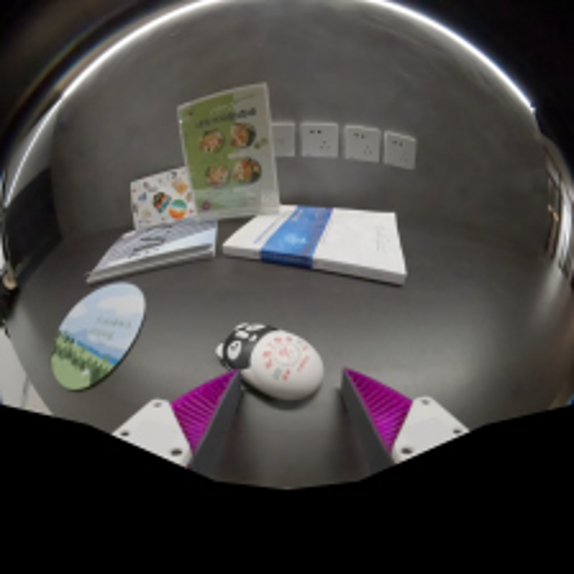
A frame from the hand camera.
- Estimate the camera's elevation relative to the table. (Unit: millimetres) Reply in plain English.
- It's 185 mm up.
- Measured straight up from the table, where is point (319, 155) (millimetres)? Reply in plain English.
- Its height is 152 mm.
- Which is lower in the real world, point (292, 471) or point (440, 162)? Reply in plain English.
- It's point (292, 471).
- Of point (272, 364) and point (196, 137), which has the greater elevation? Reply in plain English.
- It's point (196, 137).
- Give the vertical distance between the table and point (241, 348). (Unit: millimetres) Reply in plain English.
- It's 40 mm up.
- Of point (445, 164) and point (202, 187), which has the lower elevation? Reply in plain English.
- It's point (202, 187).
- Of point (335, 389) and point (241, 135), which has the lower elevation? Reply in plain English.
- It's point (335, 389).
